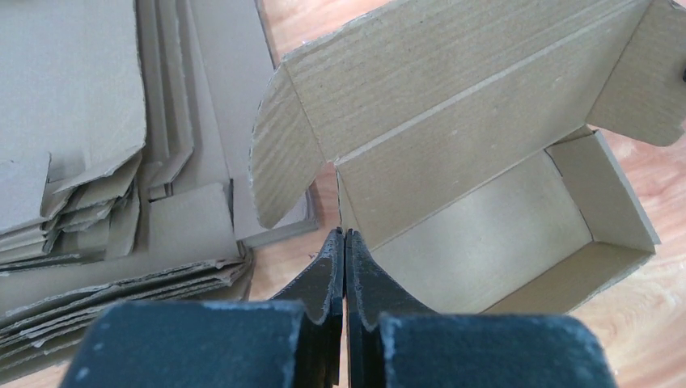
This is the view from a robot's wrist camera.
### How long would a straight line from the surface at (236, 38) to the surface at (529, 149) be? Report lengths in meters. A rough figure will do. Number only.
0.25

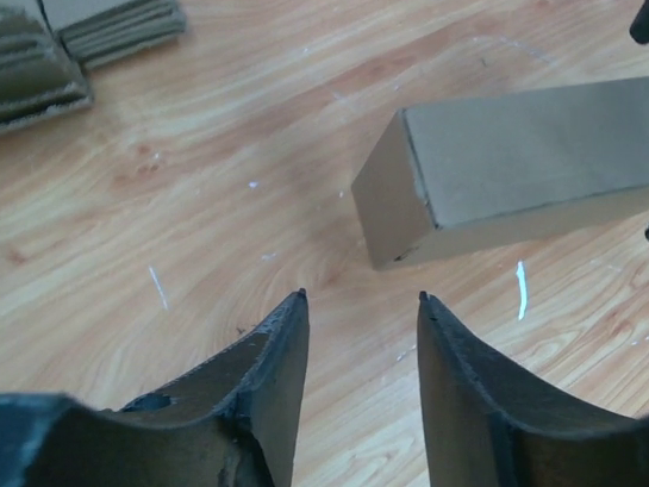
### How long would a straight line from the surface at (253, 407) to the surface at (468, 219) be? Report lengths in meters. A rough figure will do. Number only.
0.14

